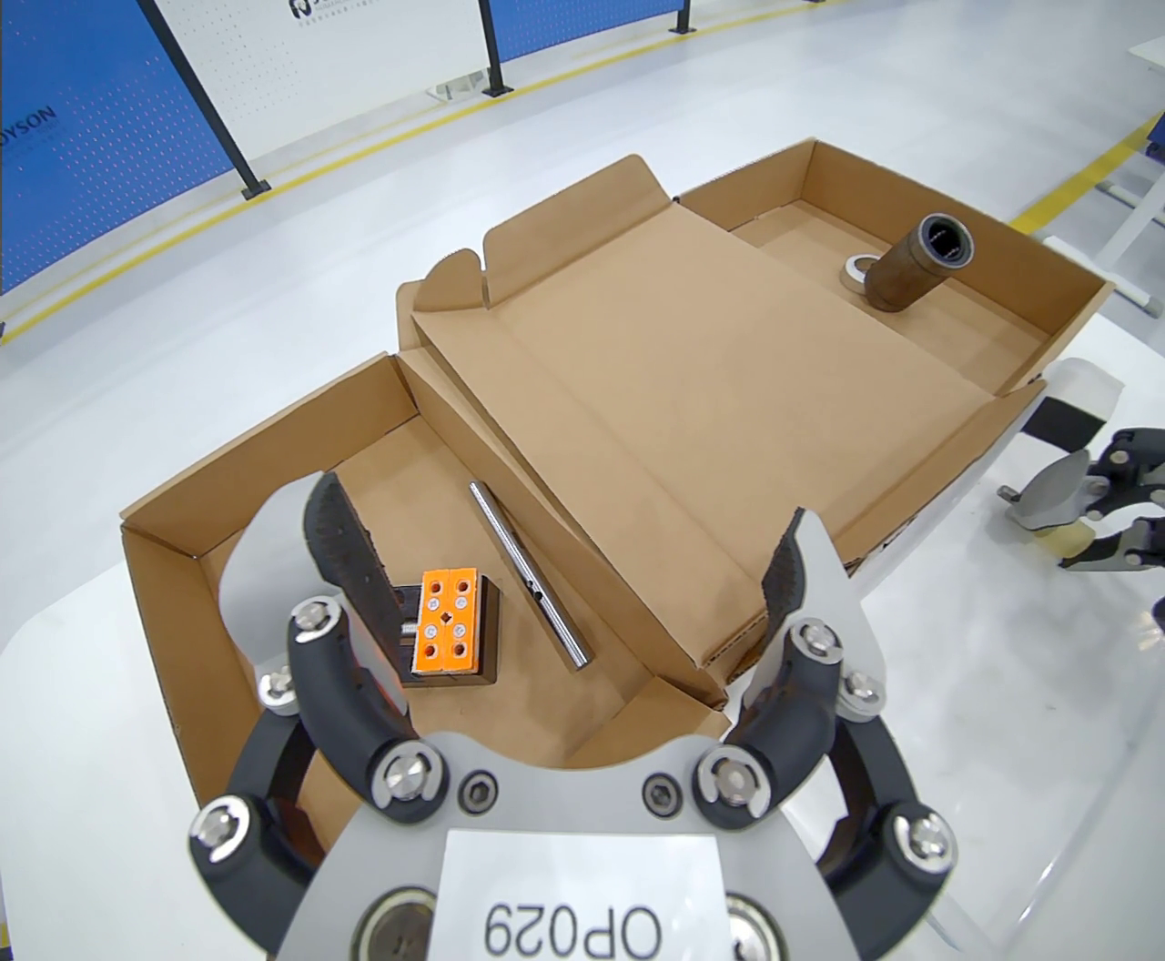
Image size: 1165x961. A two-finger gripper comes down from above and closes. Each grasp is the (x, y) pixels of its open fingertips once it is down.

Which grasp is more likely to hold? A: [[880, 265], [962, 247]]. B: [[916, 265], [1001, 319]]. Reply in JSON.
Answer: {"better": "A", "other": "finger_hits_object"}

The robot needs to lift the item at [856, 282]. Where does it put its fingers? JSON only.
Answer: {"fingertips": [[891, 237], [968, 288]]}

